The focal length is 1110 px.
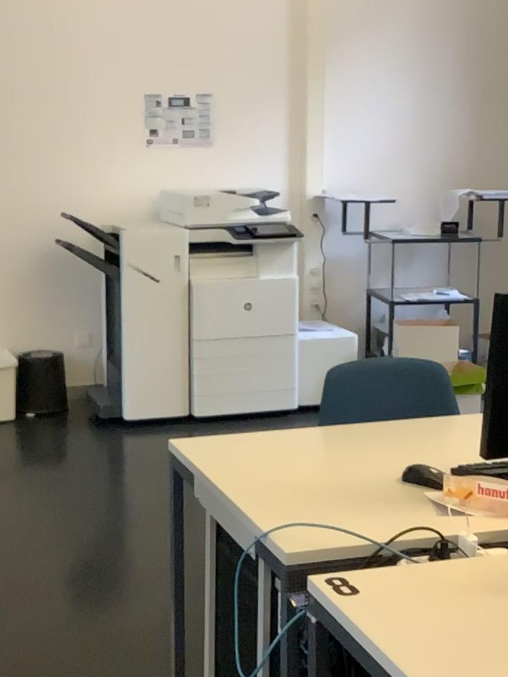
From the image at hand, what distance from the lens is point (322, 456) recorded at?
8.86ft

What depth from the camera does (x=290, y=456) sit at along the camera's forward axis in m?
2.70

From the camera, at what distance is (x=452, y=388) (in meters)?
3.34

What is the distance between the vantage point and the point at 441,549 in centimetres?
214

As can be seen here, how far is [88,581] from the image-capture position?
373 cm

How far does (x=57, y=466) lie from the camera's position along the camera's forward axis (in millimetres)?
4928

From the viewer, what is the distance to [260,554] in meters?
2.25
